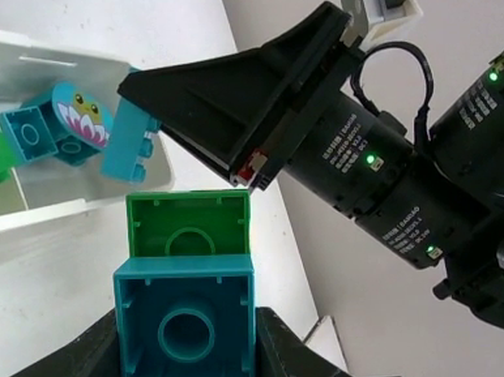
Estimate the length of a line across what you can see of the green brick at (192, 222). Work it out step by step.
True size ≈ 3.2 cm
Edge pixels: (129, 225), (249, 221)
Size in pixels = √((249 − 129)² + (225 − 221)²) = 120 px
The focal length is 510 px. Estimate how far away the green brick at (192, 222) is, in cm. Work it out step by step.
Distance = focal length × true size ÷ size in pixels = 510 × 3.2 ÷ 120 = 13.6 cm
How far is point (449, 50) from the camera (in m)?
0.67
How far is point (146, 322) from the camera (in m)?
0.13
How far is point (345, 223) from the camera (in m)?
0.78
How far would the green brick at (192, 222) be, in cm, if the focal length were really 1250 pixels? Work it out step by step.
Distance = focal length × true size ÷ size in pixels = 1250 × 3.2 ÷ 120 = 33.3 cm
